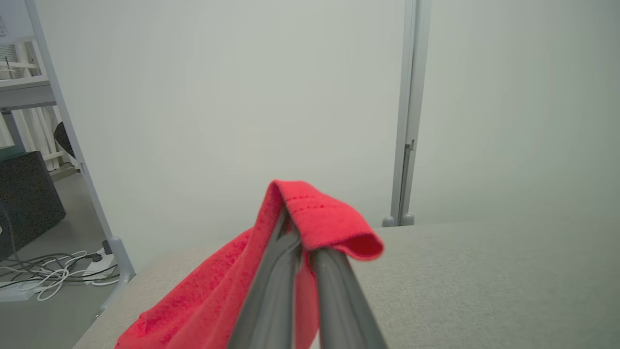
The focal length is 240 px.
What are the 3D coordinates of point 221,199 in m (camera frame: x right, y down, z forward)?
(-0.289, 0.047, 0.782)

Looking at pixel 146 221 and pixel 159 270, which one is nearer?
pixel 159 270

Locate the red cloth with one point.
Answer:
(325,220)

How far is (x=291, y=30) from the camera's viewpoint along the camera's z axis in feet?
2.040

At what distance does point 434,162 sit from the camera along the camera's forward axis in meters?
0.779

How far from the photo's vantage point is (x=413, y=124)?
0.731 m

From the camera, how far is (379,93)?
68.8 cm

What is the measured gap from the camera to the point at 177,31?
608 millimetres

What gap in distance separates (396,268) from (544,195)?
848 mm

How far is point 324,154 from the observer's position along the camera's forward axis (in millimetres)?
746

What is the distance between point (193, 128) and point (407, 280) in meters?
0.673

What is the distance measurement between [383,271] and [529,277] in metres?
0.219

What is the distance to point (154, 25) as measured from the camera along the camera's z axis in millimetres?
599

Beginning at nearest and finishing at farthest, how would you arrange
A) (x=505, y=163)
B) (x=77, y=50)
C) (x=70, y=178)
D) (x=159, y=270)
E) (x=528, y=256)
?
1. (x=528, y=256)
2. (x=159, y=270)
3. (x=77, y=50)
4. (x=505, y=163)
5. (x=70, y=178)

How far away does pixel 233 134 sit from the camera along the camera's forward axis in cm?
71.1

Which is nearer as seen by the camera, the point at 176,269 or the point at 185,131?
the point at 176,269

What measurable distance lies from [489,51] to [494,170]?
0.377 meters

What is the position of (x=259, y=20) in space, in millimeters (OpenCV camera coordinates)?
(-130, -430, 610)
